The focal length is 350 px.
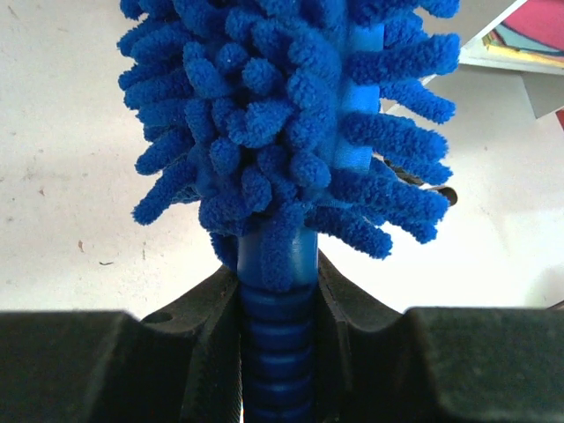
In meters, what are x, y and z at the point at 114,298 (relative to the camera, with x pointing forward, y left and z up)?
(0.320, 0.157, -0.081)

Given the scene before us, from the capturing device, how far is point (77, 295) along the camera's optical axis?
31.1 centimetres

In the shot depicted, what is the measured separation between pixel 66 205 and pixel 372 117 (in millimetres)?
334

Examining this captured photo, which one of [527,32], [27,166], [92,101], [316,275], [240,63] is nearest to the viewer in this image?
[240,63]

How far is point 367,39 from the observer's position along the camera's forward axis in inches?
3.28

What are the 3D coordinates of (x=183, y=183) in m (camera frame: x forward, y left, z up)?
(0.096, 0.027, 0.008)

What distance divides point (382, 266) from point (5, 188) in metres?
0.402

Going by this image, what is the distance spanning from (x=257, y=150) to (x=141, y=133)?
0.325 meters

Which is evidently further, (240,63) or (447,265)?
(447,265)

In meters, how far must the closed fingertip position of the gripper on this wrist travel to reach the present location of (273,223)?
0.062

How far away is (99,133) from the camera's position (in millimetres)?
354

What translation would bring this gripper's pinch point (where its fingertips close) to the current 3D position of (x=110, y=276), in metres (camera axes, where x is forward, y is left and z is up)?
(0.175, 0.160, -0.043)

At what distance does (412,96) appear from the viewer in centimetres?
9.4

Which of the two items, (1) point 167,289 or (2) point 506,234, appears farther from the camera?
(2) point 506,234

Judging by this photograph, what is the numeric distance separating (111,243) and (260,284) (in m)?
0.284

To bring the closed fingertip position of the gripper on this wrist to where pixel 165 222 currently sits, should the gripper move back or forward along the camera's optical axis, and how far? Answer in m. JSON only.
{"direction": "forward", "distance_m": 0.203}

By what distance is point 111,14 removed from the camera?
15.39 inches

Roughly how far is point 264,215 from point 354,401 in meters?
0.047

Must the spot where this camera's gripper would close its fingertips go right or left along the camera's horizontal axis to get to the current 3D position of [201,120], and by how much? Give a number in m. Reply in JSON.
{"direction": "left", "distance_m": 0.018}

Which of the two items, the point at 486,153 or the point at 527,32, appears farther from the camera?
the point at 486,153

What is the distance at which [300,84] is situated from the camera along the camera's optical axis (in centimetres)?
7.6

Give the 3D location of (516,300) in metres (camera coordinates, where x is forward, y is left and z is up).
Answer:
(0.478, -0.327, -0.125)

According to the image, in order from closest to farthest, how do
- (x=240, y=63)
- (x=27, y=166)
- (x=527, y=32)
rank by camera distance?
(x=240, y=63), (x=27, y=166), (x=527, y=32)

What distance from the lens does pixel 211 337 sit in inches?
2.44

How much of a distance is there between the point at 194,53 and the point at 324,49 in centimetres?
3.2

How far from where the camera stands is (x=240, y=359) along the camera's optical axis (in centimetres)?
10.4

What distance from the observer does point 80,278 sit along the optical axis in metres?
0.316
